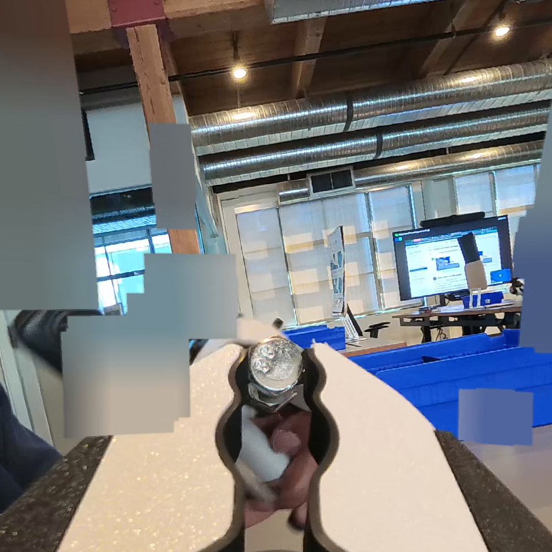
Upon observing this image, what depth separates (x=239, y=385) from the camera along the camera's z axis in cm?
11.7

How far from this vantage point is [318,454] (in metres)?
0.097

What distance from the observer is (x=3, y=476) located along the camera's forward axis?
11.67 inches

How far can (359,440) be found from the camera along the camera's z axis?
0.285 ft

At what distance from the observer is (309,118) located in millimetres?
5058

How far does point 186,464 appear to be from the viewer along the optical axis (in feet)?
0.258

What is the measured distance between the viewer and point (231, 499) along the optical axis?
0.071 meters

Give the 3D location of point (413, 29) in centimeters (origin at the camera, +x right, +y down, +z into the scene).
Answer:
(126.0, -213.8, 477.4)

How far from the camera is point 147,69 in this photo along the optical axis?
324.5 centimetres

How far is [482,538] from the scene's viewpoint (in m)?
0.065

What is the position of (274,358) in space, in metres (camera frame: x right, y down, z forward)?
(0.000, 0.025, 0.130)
